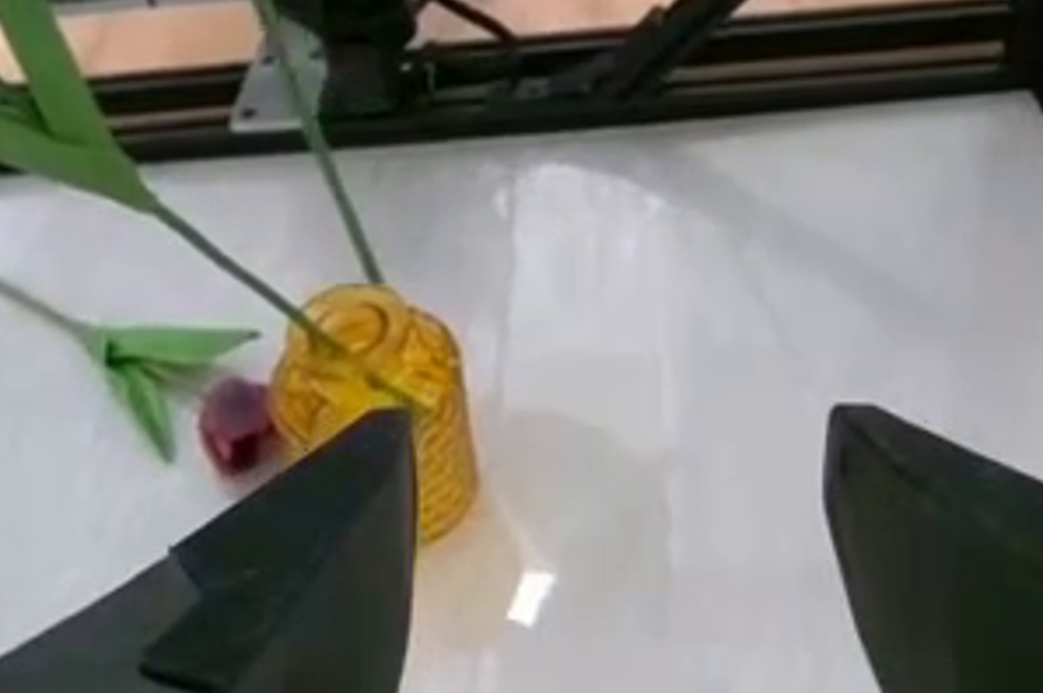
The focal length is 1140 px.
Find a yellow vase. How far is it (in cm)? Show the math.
Pixel: (400, 337)
Edge pixels: (288, 331), (474, 461)
Apparent size = sqrt((474 - 288)^2 + (461 - 331)^2) = 227 px
Real size: about 9.1 cm
Depth = focal length * real size / apparent size = 1140 * 9.1 / 227 = 45.7 cm
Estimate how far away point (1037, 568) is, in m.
0.071
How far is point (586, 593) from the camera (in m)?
0.434
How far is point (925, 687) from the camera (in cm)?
8.6
